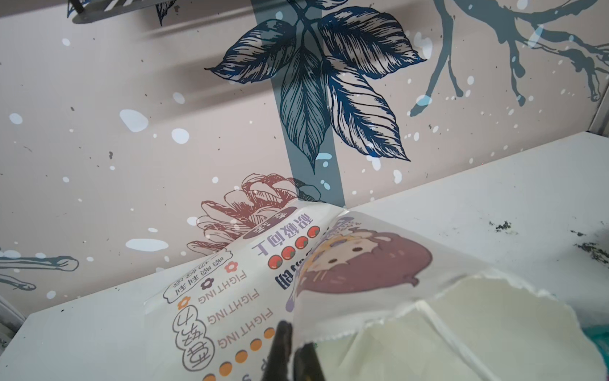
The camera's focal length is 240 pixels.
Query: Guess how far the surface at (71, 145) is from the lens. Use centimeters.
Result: 32.0 centimeters
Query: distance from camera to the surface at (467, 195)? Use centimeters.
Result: 44.6 centimeters
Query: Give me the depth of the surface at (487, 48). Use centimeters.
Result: 42.6 centimeters
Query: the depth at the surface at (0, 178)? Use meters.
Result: 0.311 meters
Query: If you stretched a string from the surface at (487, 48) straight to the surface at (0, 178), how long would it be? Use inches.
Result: 29.9 inches
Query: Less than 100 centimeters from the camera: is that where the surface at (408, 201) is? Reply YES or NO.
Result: YES
